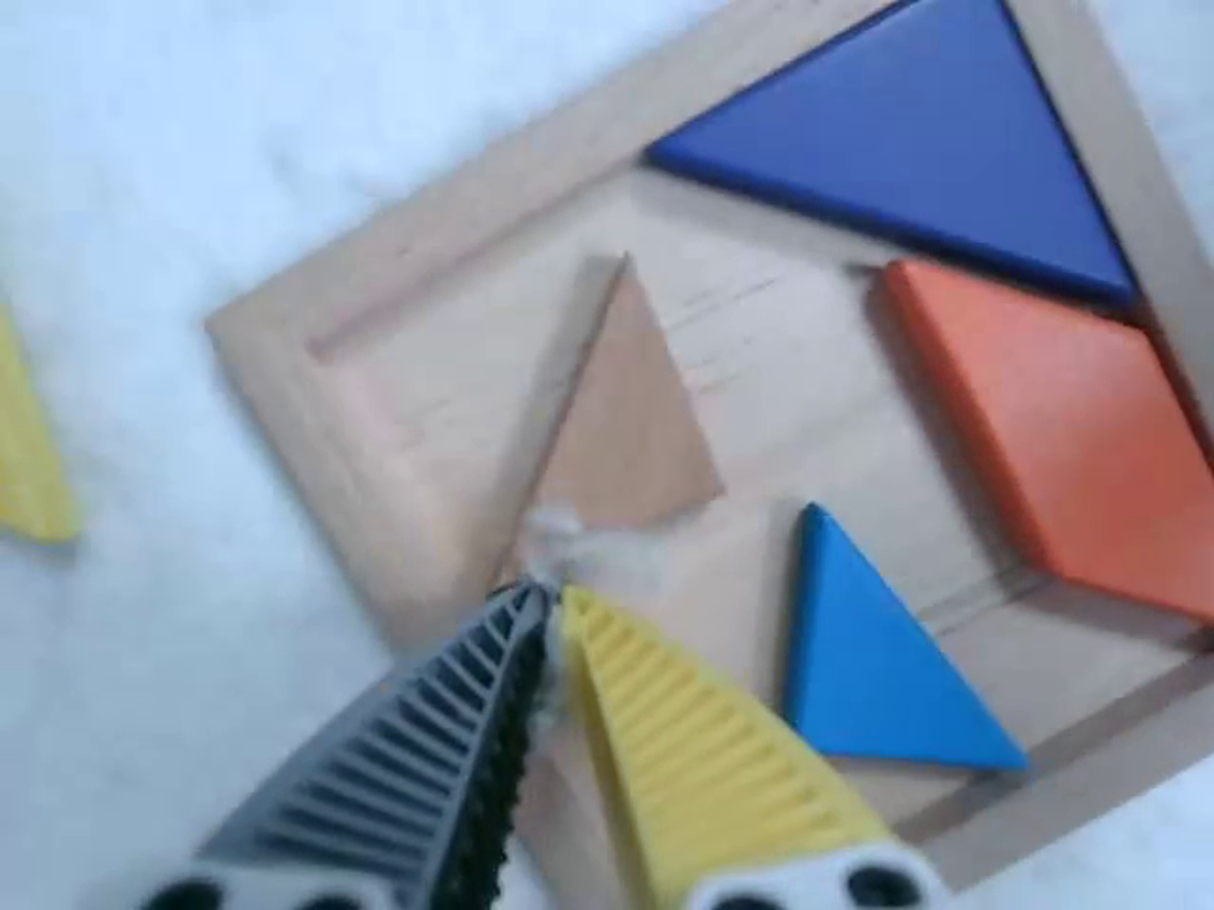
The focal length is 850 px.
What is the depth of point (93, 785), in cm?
12.6
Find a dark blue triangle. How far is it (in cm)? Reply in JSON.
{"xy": [913, 143], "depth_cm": 11.0}
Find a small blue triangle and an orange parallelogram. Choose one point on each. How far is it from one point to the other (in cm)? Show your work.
Small blue triangle: at (864, 645), depth ≈ 12.0 cm
Orange parallelogram: at (1063, 446), depth ≈ 11.4 cm
Gap in the image plane ≈ 3.7 cm
Depth gap = 12.0 − 11.4 = 0.6 cm
Total distance = √(gap in the image plane² + depth gap²) = √(3.7² + 0.6²) = 3.7 cm
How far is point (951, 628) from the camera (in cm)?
12.4
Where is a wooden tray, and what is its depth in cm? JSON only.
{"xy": [321, 410], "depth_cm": 11.5}
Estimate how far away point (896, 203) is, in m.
0.111
